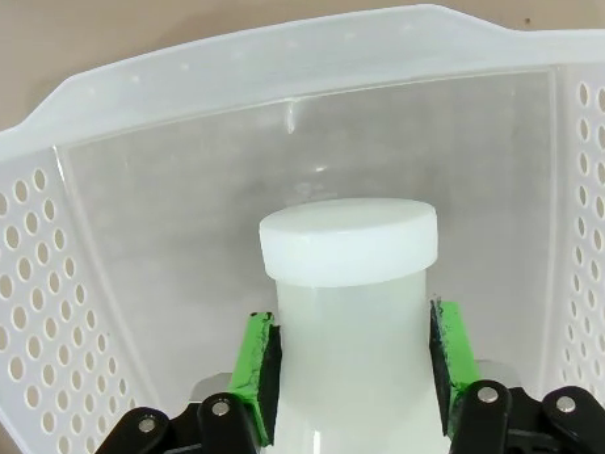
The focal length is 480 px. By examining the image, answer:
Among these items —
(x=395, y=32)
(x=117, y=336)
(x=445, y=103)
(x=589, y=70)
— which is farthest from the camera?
(x=117, y=336)

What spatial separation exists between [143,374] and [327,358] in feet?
0.378

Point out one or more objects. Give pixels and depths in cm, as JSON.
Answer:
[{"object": "translucent frosted-white conical flask", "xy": [348, 243], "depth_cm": 11.9}]

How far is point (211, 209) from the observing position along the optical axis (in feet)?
0.559

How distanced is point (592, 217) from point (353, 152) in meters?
0.086

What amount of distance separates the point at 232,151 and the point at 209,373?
10.0 cm

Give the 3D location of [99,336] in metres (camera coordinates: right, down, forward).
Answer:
(-0.085, 0.045, 0.183)

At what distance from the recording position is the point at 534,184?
0.523 feet

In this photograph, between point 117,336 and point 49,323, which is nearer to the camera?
point 49,323

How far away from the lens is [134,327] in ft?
0.633

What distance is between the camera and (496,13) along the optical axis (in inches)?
5.45

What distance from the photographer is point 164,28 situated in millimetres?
146

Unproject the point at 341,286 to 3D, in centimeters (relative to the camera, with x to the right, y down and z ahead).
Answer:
(1.0, 1.5, 12.1)

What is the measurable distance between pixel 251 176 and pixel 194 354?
84 millimetres

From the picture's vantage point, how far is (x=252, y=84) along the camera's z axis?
8.2 cm

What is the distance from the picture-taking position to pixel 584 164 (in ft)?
0.469

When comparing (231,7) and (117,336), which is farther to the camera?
(117,336)

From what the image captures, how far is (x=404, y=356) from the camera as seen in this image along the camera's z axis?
4.95 inches
